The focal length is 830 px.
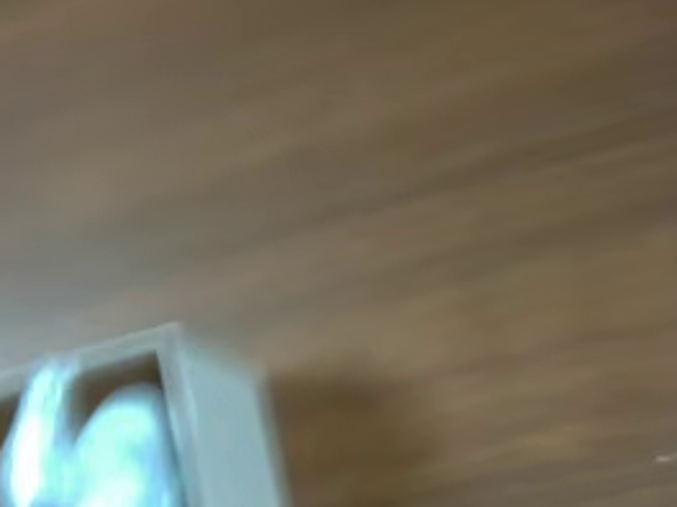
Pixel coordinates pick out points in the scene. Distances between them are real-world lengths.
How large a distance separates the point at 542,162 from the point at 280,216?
0.149 m

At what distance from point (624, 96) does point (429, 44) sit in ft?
0.377

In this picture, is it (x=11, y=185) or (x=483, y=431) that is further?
(x=11, y=185)

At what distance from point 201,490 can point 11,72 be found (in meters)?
0.368

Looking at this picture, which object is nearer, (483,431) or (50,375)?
(50,375)

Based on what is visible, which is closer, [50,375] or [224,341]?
[50,375]

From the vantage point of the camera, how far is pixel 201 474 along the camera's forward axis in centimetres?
34.0

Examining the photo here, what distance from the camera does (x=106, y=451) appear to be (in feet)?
1.072

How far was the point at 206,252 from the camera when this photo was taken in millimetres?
488

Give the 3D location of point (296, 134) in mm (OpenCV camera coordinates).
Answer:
(-25, -69, 497)

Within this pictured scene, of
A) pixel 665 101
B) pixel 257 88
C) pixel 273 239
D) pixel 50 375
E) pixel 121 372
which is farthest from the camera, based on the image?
pixel 257 88

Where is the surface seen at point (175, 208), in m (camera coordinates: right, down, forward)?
(-0.097, -0.026, 0.505)

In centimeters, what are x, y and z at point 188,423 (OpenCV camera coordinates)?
(-6.3, 7.2, 34.8)

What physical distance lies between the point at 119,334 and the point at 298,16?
22.2 centimetres

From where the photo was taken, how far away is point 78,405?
15.86 inches

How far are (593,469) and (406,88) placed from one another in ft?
0.774

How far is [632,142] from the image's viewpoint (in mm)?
436

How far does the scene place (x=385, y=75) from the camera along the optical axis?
1.617 ft

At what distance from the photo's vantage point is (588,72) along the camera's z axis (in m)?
0.457

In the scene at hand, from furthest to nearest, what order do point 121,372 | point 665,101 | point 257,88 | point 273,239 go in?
point 257,88 → point 273,239 → point 665,101 → point 121,372

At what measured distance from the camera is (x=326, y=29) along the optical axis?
0.515 metres

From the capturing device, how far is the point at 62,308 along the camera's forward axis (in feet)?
1.655

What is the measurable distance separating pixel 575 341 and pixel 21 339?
0.325 m
